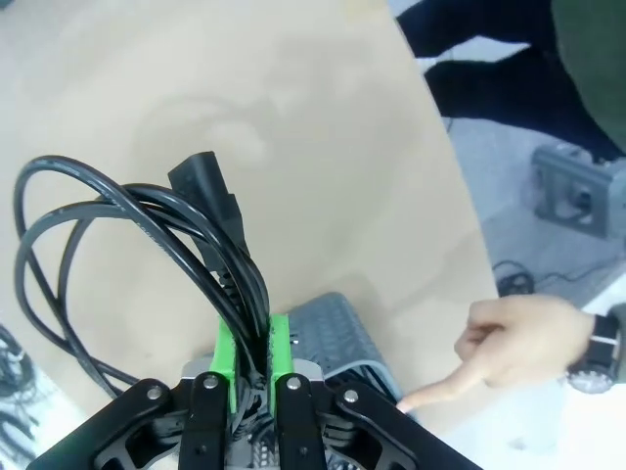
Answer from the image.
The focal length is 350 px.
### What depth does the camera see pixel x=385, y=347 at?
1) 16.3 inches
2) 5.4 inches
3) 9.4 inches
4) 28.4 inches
1

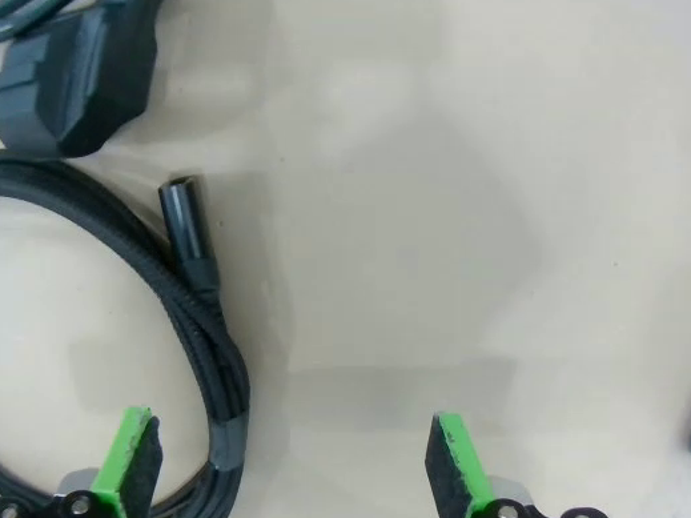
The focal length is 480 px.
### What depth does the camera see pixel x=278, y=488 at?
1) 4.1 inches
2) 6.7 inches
2

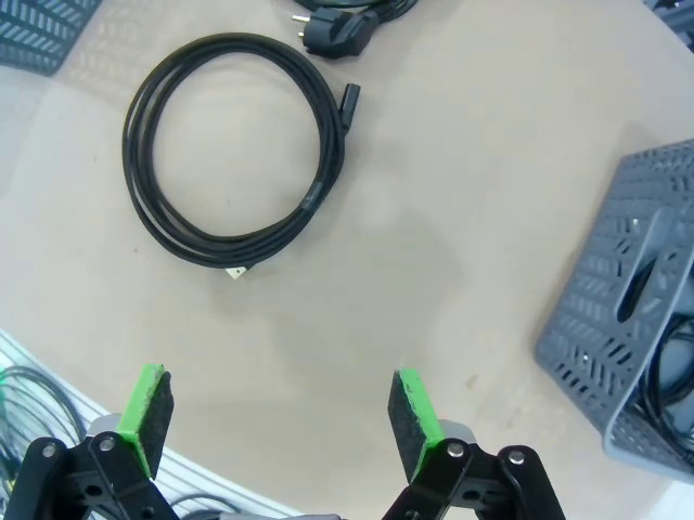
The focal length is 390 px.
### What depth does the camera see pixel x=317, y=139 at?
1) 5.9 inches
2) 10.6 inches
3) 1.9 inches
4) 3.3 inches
2

